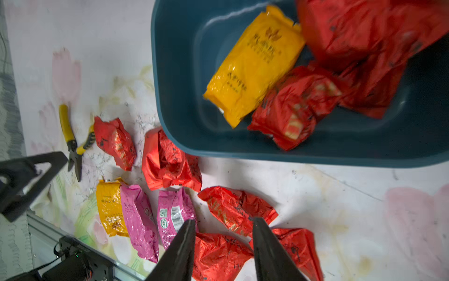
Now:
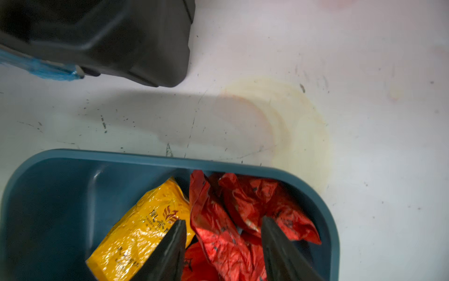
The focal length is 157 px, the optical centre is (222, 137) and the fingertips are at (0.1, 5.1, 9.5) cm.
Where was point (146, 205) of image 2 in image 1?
[250, 32]
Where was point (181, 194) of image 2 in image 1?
[282, 14]
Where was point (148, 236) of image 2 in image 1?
[254, 57]
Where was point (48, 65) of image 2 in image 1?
out of view
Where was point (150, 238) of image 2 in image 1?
[256, 60]
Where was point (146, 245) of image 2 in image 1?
[252, 68]
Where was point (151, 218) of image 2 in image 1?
[255, 40]
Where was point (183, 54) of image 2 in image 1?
out of view
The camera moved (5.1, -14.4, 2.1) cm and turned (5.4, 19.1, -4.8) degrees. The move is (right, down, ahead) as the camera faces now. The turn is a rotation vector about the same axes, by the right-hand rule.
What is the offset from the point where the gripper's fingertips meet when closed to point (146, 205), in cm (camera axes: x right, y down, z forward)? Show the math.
Same point in image 1: (250, 32)
Lens distortion: small, but non-square pixels can throw off triangulation
Estimated depth ≈ 15.1 cm
Right of the camera ≈ -7.2 cm
Down from the camera ≈ 6.1 cm
Offset = (right, down, depth) - fingertips = (-7.2, 6.1, 15.1) - (0.1, 5.1, 9.5) = (-7.3, 1.0, 5.6) cm
Would closing now pinch that exact spot? no
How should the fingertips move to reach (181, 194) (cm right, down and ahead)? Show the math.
Same point in image 1: (282, 14)
Lens distortion: small, but non-square pixels can throw off triangulation
Estimated depth ≈ 15.5 cm
Right of the camera ≈ -4.0 cm
Down from the camera ≈ 5.2 cm
Offset = (right, down, depth) - fingertips = (-4.0, 5.2, 15.5) - (0.1, 5.1, 9.5) = (-4.1, 0.1, 6.0) cm
Would closing now pinch that exact spot? no
